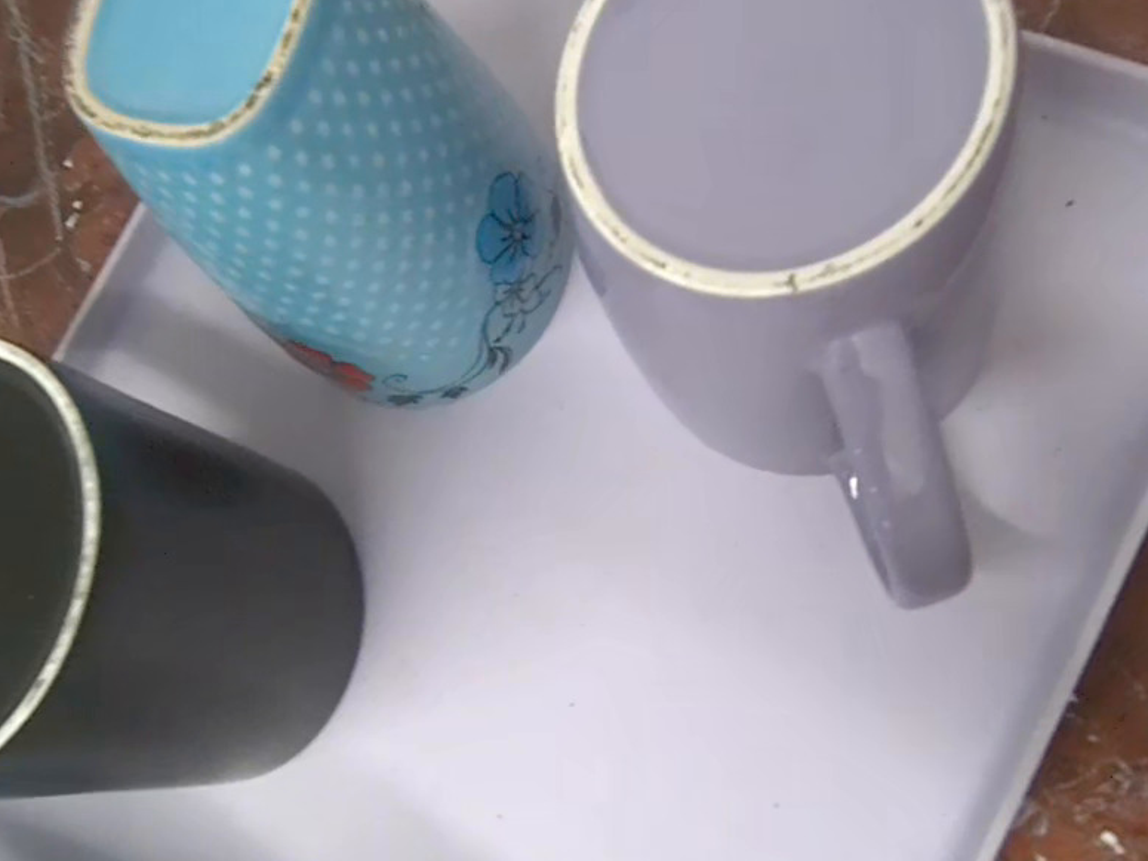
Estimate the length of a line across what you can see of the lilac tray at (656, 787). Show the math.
Real span ≈ 27.4 cm
Edge pixels: (71, 332), (1023, 791)
Span in the image = √((1023 − 71)² + (791 − 332)²) = 1057 px
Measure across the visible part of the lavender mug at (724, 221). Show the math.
Real span ≈ 6.6 cm
Edge pixels: (574, 208), (983, 244)
Span in the image = √((983 − 574)² + (244 − 208)²) = 411 px
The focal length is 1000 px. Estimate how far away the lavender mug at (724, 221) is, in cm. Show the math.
Distance = focal length × real span / span in the image = 1000 × 6.6 / 411 = 16.1 cm
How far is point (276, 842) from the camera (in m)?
0.251
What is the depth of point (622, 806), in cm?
22.9
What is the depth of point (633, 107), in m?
0.171
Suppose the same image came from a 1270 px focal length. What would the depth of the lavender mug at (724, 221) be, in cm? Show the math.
Distance = focal length × real span / span in the image = 1270 × 6.6 / 411 = 20.4 cm
